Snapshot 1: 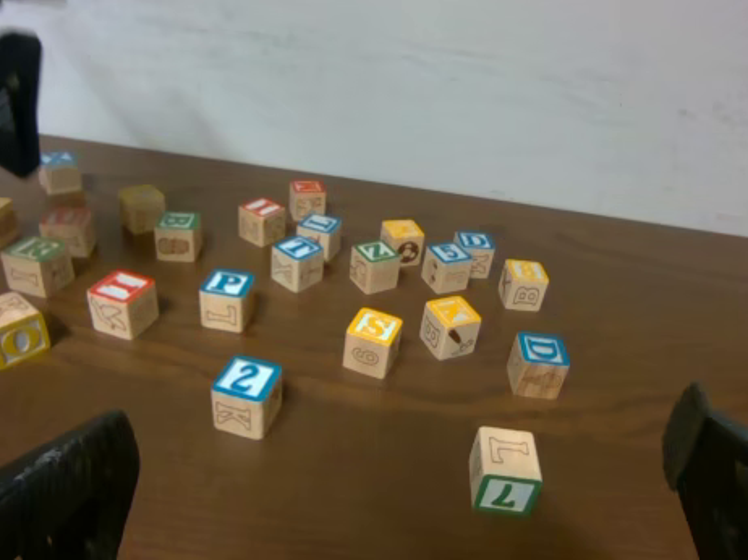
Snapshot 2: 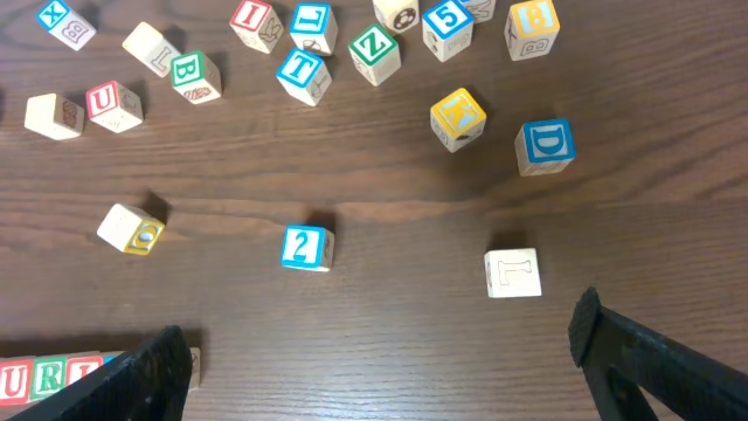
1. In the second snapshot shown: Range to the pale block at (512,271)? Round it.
Around 10 inches
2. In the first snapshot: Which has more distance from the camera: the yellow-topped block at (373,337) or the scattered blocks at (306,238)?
The scattered blocks
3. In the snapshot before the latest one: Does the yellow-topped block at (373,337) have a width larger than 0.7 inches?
Yes
